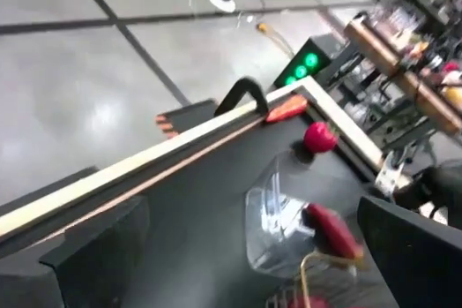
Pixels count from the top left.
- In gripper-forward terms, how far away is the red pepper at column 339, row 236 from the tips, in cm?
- 32.9 centimetres
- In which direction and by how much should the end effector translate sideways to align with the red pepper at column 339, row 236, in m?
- right by 0.180 metres
